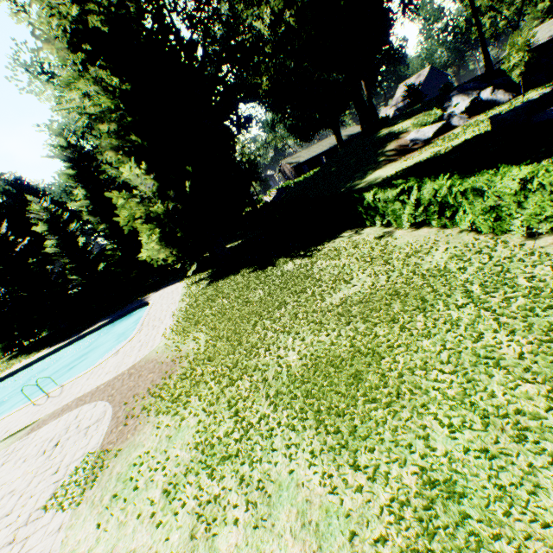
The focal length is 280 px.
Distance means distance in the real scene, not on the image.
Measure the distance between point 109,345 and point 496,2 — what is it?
90777 mm

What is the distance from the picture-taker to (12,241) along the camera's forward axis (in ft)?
87.8

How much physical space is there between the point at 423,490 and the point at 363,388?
1.86 metres

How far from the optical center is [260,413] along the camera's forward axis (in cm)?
589

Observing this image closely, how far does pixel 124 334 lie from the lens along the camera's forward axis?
23.1m

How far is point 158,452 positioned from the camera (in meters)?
6.30

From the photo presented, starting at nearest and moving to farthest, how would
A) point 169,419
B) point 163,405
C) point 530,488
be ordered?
point 530,488 → point 169,419 → point 163,405

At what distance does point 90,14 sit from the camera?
14438 millimetres

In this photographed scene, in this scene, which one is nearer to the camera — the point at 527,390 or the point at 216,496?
the point at 527,390

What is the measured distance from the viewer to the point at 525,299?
544 centimetres

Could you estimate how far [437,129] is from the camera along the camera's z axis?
25422mm

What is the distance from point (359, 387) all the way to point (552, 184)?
627 cm

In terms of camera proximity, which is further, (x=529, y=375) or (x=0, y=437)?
(x=0, y=437)

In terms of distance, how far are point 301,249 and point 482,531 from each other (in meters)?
13.4

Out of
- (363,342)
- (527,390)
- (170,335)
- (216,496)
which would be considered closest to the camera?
(527,390)

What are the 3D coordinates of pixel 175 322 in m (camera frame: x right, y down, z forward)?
(-5.17, 2.37, 14.19)

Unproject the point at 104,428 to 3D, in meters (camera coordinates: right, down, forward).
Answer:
(-5.13, 4.52, 8.23)

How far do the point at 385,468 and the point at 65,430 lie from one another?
405 inches

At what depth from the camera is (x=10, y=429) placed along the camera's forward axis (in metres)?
11.3

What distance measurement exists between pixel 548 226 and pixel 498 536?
6584 mm

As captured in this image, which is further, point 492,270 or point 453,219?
point 453,219

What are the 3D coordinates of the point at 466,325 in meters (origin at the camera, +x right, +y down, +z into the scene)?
(3.80, 0.98, 5.54)

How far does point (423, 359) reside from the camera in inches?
207
